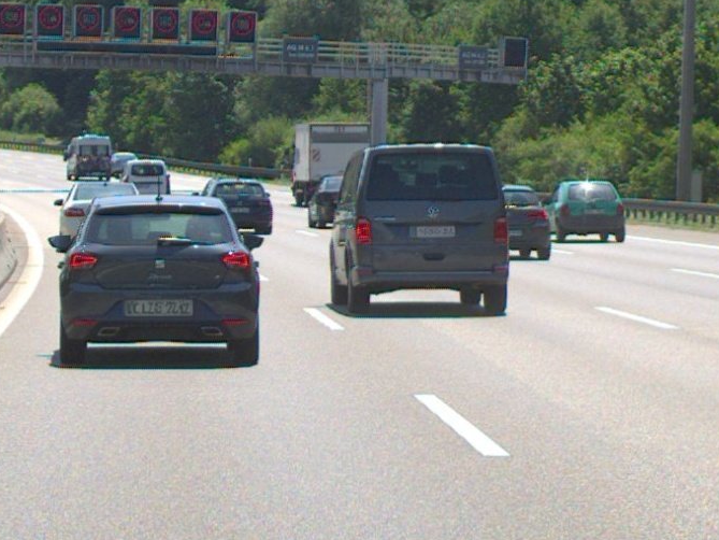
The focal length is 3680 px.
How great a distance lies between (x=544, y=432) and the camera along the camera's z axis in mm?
22314

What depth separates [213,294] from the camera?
29.2 m

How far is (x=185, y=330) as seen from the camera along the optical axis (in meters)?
29.2

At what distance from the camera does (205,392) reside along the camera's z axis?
26569 millimetres

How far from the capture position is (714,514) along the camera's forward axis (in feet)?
56.2

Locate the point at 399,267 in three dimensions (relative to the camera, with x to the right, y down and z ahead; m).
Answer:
(0.43, -0.03, 40.84)

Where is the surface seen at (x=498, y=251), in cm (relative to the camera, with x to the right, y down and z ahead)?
(154, -20, 4116)

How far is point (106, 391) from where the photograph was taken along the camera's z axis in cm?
2659

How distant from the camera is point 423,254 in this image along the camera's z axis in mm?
41136

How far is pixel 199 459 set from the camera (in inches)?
789

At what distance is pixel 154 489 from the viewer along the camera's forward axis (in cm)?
1826
